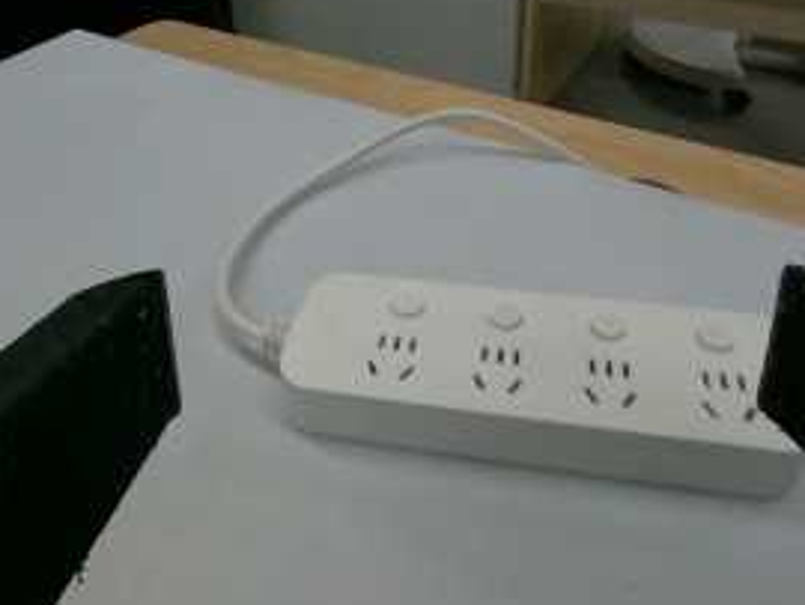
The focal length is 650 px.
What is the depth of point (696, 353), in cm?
25.5
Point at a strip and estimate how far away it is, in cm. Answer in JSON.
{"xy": [535, 379], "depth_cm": 25.0}
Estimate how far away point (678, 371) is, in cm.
24.9
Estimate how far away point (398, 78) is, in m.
0.569
